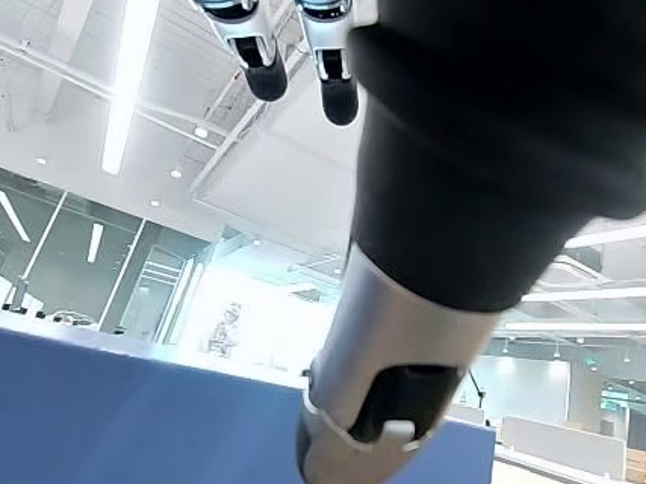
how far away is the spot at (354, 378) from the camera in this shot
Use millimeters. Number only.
81

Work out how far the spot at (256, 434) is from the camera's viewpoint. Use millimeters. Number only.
143

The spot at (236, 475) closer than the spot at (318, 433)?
no

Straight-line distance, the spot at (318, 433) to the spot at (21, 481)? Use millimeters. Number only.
72

